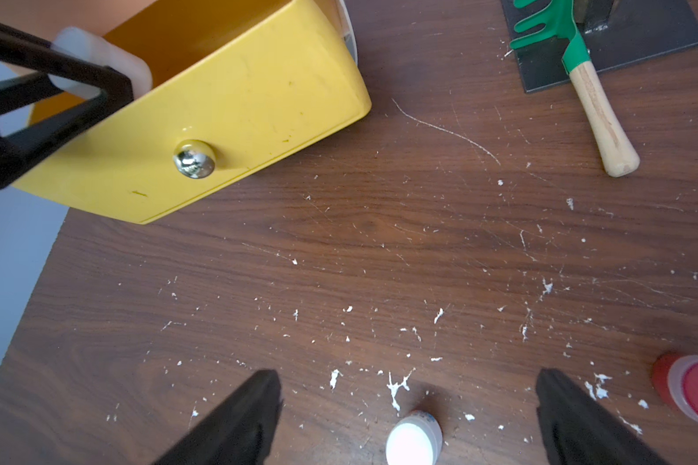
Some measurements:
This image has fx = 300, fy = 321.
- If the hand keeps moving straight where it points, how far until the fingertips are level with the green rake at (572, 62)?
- About 21.5 cm, forward only.
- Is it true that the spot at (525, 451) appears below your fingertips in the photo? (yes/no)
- Yes.
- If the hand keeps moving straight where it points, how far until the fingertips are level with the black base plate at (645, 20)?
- About 25.6 cm, forward only.
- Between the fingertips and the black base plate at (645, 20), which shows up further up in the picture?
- In the picture, the black base plate at (645, 20) appears further up.
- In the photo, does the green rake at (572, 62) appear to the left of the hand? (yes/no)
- no
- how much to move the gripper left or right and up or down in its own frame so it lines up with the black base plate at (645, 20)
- It's 22.7 cm right and 11.8 cm up in the gripper's frame.
